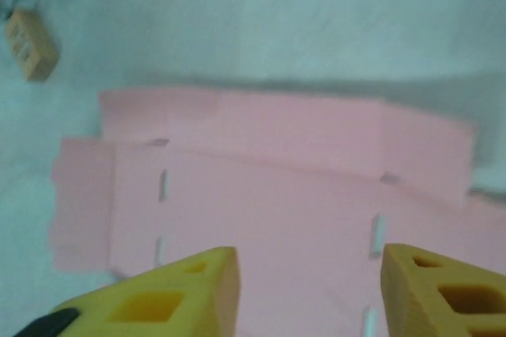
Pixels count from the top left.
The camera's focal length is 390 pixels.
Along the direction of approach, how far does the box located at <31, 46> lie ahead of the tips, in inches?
9.3 inches.
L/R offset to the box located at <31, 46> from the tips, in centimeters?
Left 22.4 centimeters.
